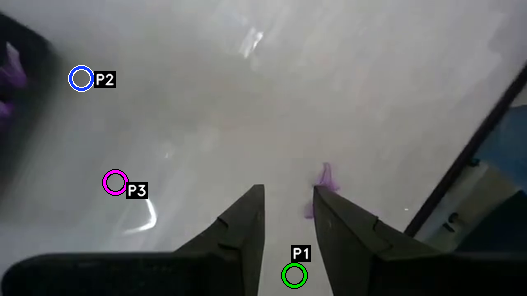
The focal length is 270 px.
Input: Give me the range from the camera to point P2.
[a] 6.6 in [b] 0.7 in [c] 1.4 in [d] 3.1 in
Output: a
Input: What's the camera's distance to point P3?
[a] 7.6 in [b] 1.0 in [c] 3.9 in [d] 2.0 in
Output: a
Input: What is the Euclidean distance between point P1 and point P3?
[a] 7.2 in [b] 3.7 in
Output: a
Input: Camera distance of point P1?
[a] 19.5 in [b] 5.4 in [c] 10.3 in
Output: c
